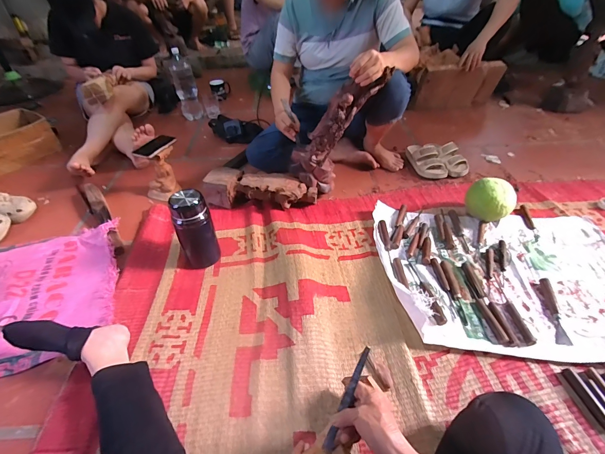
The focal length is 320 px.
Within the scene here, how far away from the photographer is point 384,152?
4.106 feet

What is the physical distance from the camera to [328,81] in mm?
1159

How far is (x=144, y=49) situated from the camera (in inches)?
64.41

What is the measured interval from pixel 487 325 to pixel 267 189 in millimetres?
707

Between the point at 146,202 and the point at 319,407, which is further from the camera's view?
the point at 146,202

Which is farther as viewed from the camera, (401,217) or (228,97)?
(228,97)

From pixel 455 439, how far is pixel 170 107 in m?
1.843

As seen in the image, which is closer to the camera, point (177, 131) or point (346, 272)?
point (346, 272)

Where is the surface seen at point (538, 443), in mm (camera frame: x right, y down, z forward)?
(334, 305, 446)

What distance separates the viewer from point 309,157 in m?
1.019

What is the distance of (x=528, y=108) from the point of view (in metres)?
1.554

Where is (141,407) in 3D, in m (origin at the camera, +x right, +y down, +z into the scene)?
(-0.275, 0.308, 0.538)

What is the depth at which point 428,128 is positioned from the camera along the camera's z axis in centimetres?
150.3

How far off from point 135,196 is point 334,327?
892 millimetres

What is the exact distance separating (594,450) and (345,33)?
1192 mm

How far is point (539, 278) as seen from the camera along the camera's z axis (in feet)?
2.657

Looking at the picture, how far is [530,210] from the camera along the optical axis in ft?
3.277

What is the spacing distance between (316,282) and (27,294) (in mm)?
745

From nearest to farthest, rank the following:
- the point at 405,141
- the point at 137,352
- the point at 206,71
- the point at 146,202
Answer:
the point at 137,352 → the point at 146,202 → the point at 405,141 → the point at 206,71

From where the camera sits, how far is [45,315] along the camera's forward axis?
77.6 centimetres

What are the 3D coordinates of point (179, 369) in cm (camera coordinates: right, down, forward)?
(-26.4, 30.6, 67.7)

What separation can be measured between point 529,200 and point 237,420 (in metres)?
1.101

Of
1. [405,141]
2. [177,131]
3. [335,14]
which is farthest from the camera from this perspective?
[177,131]
